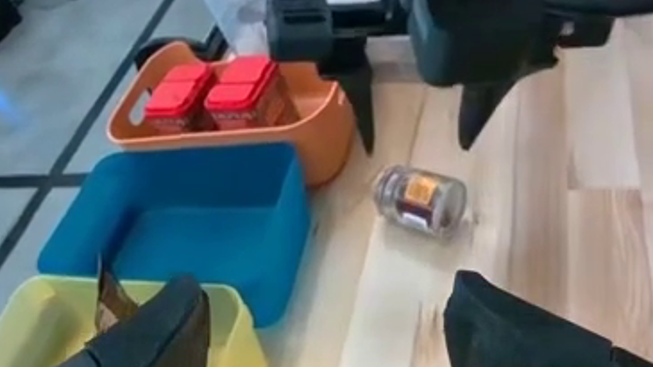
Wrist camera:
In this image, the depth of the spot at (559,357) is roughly 7.3 cm.
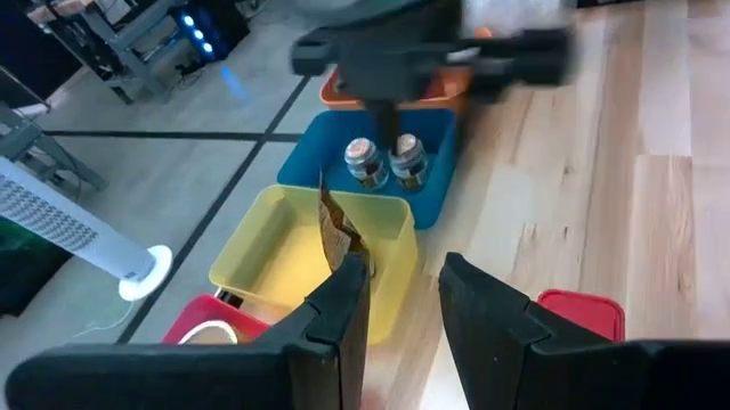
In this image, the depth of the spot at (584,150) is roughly 40.6 cm.
